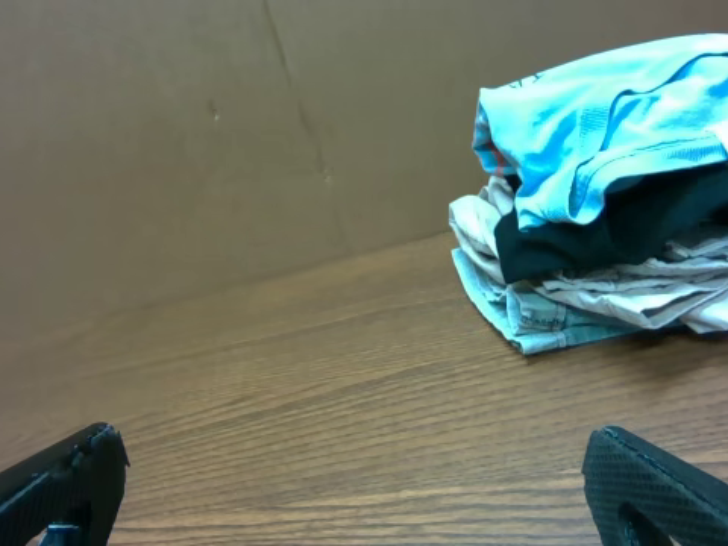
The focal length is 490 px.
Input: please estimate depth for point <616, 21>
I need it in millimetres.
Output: I'd estimate 493 mm.
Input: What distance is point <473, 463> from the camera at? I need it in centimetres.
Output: Maybe 30.9 cm.
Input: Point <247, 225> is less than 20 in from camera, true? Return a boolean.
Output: false
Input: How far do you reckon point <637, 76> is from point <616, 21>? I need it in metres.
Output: ~0.214 m
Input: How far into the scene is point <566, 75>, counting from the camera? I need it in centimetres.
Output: Depth: 36.5 cm.
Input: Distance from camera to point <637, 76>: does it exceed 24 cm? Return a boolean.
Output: true
